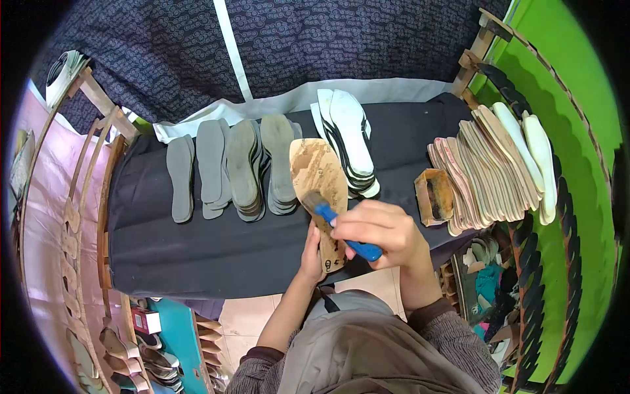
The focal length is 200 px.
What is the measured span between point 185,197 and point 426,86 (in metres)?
1.039

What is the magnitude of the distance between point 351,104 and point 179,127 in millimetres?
601

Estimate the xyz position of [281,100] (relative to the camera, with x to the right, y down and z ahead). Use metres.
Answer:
(-0.140, -0.347, 0.675)

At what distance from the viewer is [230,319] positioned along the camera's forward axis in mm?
1109

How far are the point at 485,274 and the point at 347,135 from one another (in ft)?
2.729

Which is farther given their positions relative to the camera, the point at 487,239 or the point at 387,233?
the point at 487,239

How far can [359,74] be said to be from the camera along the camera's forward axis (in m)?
0.653

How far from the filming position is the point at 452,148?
0.412 meters

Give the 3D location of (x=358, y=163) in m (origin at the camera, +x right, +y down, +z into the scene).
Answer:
(0.079, -0.064, 0.409)

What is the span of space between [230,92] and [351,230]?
0.612 meters

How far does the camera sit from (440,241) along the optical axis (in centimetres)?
45.1

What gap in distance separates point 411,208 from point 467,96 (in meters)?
0.721

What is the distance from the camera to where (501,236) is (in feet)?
2.170

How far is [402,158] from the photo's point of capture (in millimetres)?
543

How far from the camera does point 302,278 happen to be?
1.114 ft

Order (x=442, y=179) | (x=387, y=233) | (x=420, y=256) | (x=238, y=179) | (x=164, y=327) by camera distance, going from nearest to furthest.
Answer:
1. (x=387, y=233)
2. (x=420, y=256)
3. (x=238, y=179)
4. (x=442, y=179)
5. (x=164, y=327)

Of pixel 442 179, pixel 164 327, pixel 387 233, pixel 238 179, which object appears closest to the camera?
pixel 387 233

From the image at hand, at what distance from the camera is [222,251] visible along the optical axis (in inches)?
15.86

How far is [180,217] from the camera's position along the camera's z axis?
411 millimetres

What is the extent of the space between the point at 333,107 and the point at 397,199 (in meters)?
0.271

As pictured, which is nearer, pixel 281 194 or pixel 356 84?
pixel 281 194

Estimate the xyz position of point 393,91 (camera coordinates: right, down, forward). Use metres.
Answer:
(0.324, -0.452, 0.762)

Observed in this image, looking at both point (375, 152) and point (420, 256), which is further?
point (375, 152)
